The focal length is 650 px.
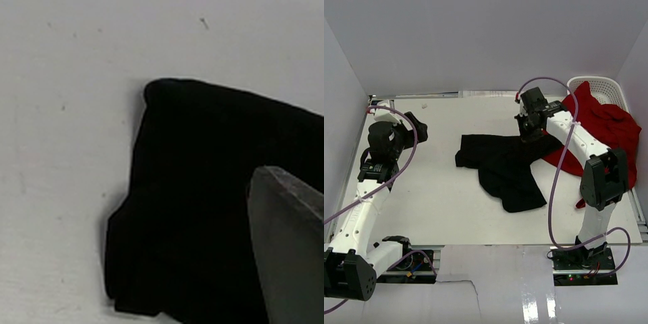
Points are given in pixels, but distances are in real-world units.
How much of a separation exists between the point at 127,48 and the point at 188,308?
181 mm

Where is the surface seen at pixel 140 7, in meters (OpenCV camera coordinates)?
(-0.016, -0.115, 0.478)

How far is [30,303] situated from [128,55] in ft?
0.60

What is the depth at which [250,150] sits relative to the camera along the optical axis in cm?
46.8

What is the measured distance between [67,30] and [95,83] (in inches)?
1.67

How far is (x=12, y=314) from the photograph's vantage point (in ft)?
1.24

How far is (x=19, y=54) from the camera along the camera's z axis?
42.2 centimetres

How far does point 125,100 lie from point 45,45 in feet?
0.22

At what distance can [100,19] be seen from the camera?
1.506 ft

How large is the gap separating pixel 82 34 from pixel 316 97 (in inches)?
7.90

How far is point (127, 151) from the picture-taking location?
44.0 cm

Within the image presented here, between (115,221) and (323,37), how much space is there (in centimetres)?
26.0

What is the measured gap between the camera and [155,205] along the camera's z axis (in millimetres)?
421

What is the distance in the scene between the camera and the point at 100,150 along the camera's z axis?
0.43 metres

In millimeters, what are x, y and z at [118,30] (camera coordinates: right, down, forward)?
(-31, -95, 463)

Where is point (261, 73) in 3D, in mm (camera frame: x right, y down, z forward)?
(77, -69, 514)

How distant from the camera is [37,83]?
42.3 centimetres

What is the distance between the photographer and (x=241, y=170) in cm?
45.8
